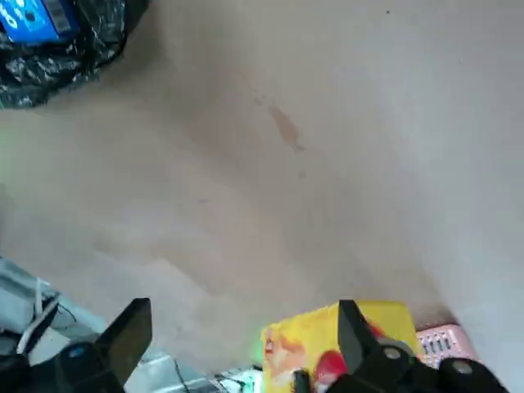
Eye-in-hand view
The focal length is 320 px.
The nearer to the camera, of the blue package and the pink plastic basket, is the blue package.
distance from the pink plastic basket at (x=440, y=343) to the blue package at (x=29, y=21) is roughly 95.9 cm
